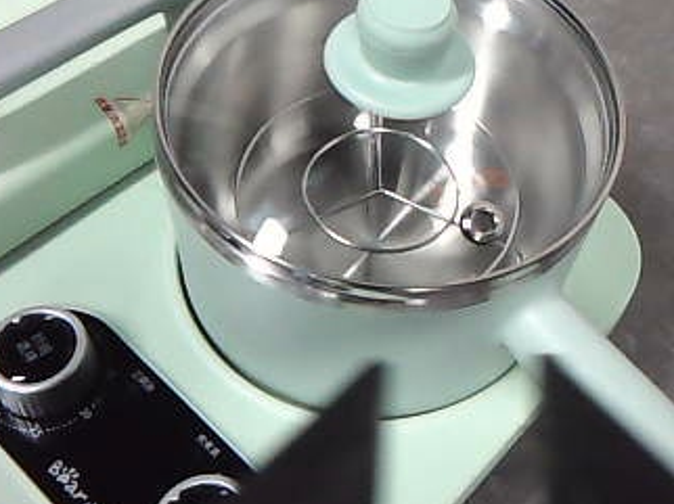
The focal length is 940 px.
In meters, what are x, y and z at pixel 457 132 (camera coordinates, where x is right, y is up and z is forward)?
(0.042, 0.042, 0.331)

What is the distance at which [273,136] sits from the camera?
1.123 ft

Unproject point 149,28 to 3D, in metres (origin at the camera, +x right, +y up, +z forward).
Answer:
(-0.073, 0.088, 0.378)

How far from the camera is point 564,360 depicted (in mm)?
297

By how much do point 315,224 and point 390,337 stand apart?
50 mm

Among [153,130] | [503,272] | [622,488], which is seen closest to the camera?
[622,488]

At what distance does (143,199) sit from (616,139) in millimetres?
191

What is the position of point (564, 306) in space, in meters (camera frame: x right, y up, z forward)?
(0.074, -0.018, 0.306)

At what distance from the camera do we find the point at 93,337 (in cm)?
36.0

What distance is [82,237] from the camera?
0.383 meters

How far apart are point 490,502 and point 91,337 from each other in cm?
17.0

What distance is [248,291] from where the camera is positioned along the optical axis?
301mm

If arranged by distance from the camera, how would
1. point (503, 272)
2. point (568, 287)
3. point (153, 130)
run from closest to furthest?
point (503, 272), point (153, 130), point (568, 287)

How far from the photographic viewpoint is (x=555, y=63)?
1.093 feet

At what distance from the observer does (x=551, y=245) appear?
0.286 meters

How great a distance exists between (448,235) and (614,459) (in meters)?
0.224

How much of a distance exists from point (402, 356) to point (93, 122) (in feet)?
0.507

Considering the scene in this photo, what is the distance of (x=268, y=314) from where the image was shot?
30.5cm

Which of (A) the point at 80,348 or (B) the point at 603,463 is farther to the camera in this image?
(A) the point at 80,348

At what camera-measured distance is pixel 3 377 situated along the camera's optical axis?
1.090 feet

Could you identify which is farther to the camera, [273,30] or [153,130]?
[273,30]

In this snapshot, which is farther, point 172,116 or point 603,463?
point 172,116

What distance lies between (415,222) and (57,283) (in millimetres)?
143
